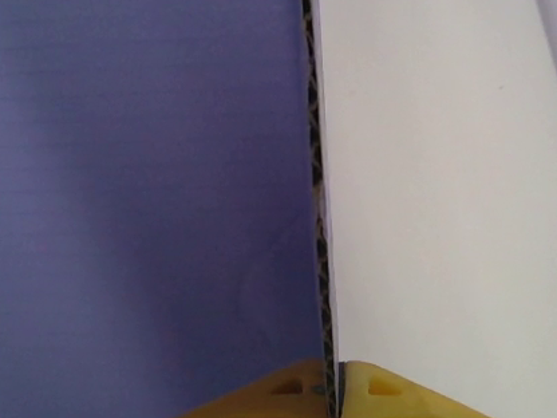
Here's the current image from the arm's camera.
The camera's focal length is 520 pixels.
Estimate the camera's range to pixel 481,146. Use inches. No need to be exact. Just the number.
13

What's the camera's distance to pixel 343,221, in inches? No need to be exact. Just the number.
10

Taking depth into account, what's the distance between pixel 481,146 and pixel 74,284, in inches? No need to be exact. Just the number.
11

